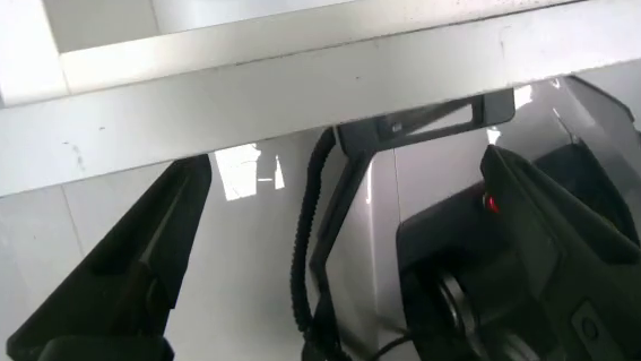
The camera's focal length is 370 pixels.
the spot at [261, 238] camera distance = 61.4 centimetres
dist the spot at [257, 340] to the spot at [206, 334] = 8.8 centimetres
d(the spot at [266, 242], the spot at [261, 238]) = 1.1 centimetres
the spot at [257, 340] observed depth = 64.2 centimetres
the spot at [206, 334] z distance from camera = 63.3 centimetres
